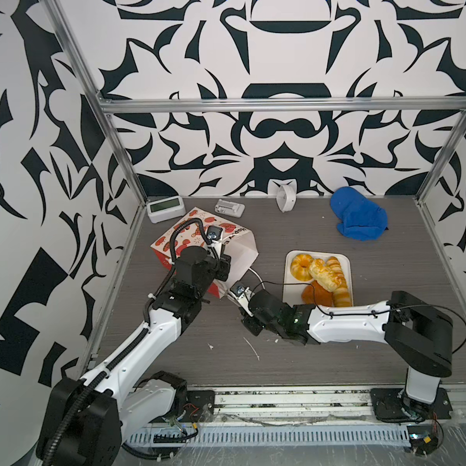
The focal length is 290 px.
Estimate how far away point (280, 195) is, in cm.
118.6
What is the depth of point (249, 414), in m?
0.741
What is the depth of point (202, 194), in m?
1.256
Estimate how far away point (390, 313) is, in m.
0.496
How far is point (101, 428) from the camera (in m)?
0.392
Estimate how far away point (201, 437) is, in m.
0.711
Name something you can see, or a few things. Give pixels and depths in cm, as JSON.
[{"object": "aluminium frame base rail", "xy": [215, 407], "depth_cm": 75.6}, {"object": "white digital clock", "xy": [159, 210], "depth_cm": 112.7}, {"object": "blue cap", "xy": [361, 218], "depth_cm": 114.0}]
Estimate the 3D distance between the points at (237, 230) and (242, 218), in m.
0.272
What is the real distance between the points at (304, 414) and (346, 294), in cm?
36.0
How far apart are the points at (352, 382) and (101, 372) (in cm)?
62.4
